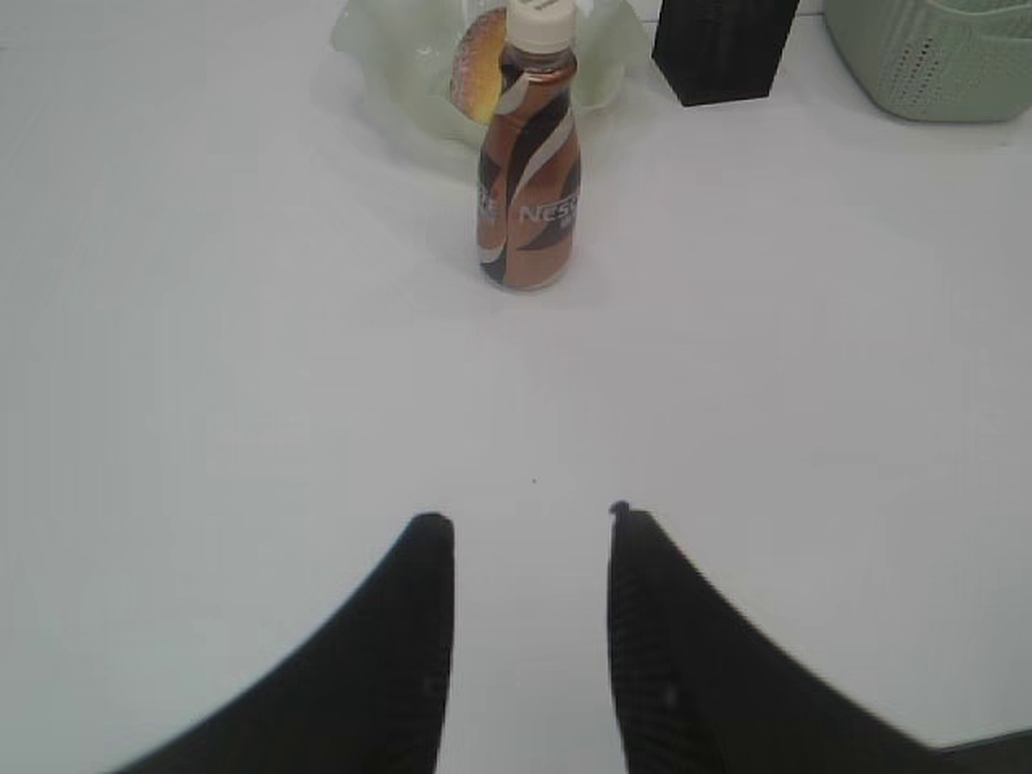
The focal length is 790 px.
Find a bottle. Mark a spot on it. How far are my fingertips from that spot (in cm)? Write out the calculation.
Where the fingertips would meet: pixel (532, 569), depth ≈ 12.0 cm
Bottle: pixel (528, 186), depth ≈ 41.7 cm
Forward = object depth − fingertip depth = 41.7 − 12.0 = 29.7 cm
Right of the fingertips ≈ 0.3 cm
Down from the fingertips ≈ -12.3 cm
Total distance = √(forward² + right² + down²) = √(29.7² + 0.3² + (-12.3)²) = 32.1 cm
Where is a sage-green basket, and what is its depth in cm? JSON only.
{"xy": [937, 60], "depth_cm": 55.1}
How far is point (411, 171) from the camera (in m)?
0.54
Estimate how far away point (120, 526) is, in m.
0.37
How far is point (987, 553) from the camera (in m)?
0.39
